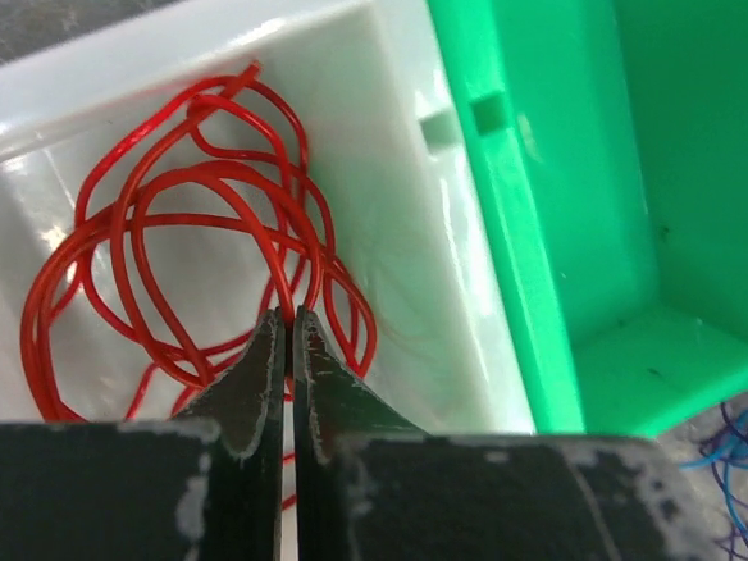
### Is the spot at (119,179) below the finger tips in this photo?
no

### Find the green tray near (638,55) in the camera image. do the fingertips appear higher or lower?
lower

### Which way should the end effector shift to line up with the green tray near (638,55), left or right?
right

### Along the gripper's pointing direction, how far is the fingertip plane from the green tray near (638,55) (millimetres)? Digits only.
90

